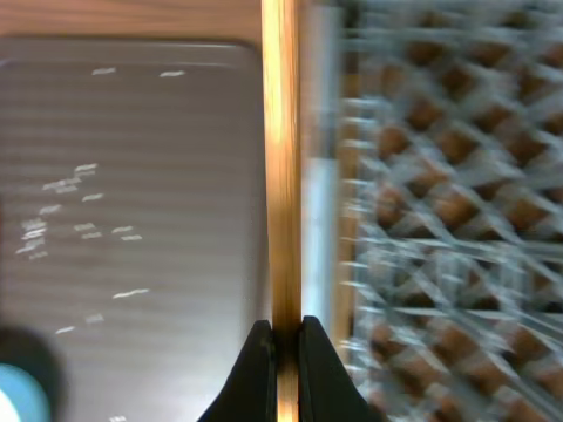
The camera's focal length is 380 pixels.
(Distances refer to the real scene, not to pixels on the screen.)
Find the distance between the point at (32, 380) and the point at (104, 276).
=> It comes to 4.5 in.
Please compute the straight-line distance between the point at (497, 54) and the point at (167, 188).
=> I get 11.8 in.
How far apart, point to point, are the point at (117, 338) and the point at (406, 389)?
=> I get 9.8 in.
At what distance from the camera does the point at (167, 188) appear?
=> The depth is 13.3 in.
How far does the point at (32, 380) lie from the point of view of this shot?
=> Around 13.4 in.
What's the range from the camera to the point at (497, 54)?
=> I'd say 12.0 in.
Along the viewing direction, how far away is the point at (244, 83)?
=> The point at (244, 83) sits about 13.1 in away.
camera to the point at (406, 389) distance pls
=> It's roughly 12.1 in from the lens.
